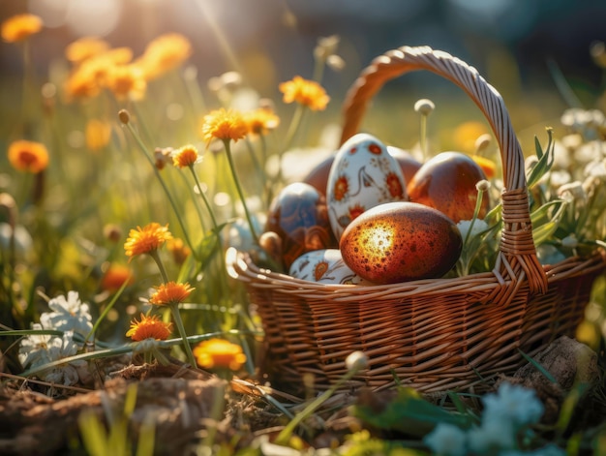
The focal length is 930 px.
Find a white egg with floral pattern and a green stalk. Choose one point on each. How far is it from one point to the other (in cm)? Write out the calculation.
White egg with floral pattern: pixel (361, 180), depth ≈ 47.5 cm
Green stalk: pixel (163, 186), depth ≈ 46.9 cm
Offset across the image ≈ 10.0 cm
Depth offset = 47.5 − 46.9 = 0.6 cm
Distance = √(offset across the image² + depth offset²) = √(10.0² + 0.6²) = 10.0 cm
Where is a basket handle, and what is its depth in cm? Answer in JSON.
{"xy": [507, 141], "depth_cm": 41.4}
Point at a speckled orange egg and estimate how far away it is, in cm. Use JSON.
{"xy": [401, 243], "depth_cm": 42.4}
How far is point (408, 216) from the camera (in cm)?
42.7
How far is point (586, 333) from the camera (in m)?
0.49
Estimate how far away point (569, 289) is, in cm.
46.3
